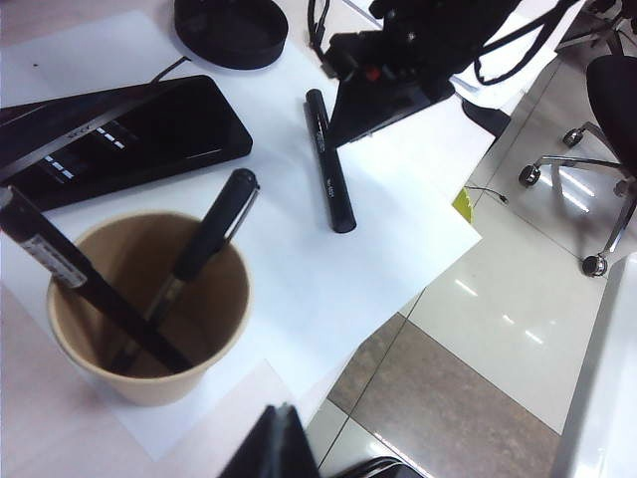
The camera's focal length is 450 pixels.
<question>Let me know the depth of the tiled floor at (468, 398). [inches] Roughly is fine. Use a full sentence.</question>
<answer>The camera sees the tiled floor at (468, 398) at a depth of 44 in.</answer>
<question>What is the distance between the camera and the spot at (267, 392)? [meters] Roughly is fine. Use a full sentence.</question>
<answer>The estimated depth of the spot at (267, 392) from the camera is 0.26 m.</answer>
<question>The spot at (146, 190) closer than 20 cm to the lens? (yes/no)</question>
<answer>No</answer>
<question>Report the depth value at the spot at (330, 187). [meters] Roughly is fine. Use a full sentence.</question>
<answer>The range from the camera to the spot at (330, 187) is 0.34 m.</answer>
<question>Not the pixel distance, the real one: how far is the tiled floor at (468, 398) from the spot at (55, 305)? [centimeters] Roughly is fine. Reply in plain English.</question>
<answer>Straight-line distance, the tiled floor at (468, 398) to the spot at (55, 305): 113 cm.</answer>
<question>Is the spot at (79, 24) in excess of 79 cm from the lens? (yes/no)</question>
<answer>No</answer>
